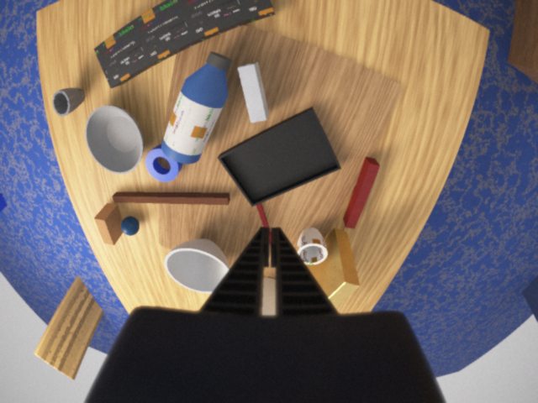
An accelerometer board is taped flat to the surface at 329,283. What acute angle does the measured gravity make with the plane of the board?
approximately 0°
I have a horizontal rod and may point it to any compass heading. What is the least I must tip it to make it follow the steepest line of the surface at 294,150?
approximately 0°
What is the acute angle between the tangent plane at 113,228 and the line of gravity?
approximately 0°
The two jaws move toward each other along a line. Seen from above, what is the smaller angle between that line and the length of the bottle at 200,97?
approximately 62°
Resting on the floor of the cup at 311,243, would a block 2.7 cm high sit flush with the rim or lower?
yes
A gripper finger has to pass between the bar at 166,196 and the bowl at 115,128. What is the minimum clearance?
approximately 5.6 cm
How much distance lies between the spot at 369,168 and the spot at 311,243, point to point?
approximately 15.0 cm
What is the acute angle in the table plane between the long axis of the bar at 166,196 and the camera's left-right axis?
approximately 1°
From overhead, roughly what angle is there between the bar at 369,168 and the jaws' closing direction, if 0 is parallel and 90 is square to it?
approximately 83°
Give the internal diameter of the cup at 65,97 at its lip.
approximately 3.7 cm
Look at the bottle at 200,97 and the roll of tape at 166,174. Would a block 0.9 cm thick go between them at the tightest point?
yes
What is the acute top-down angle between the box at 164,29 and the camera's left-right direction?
approximately 18°
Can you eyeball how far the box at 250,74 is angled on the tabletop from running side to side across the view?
approximately 79°
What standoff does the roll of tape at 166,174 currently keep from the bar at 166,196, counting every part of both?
approximately 3.2 cm
